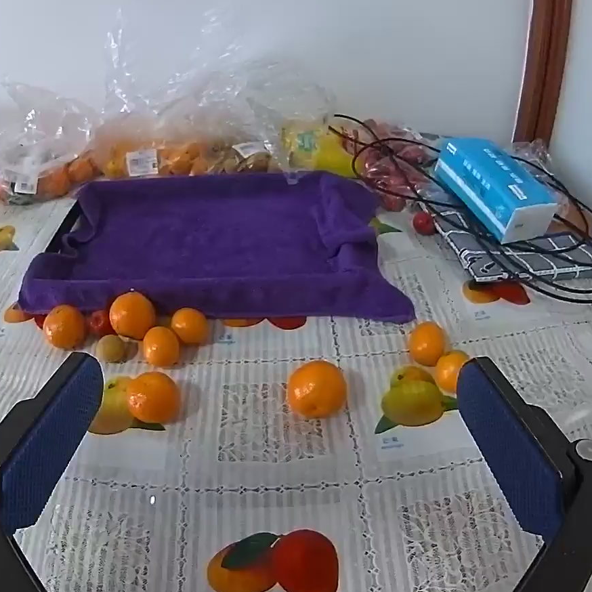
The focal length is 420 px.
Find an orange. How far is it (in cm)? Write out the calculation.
Pixel: (315, 387)
Endpoints: (286, 389), (346, 389)
Size in the image = 346 - 286 = 60 px
Actual size: about 4.4 cm
Distance = focal length * actual size / size in the image = 420 * 4.4 / 60 = 30.8 cm
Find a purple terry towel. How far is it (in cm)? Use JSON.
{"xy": [229, 246], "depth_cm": 46.8}
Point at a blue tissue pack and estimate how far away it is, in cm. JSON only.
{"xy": [515, 206], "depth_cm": 41.2}
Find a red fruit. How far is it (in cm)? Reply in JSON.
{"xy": [304, 558], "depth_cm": 20.8}
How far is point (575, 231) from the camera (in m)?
0.467
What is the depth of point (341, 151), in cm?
59.0
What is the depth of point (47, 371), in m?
0.325
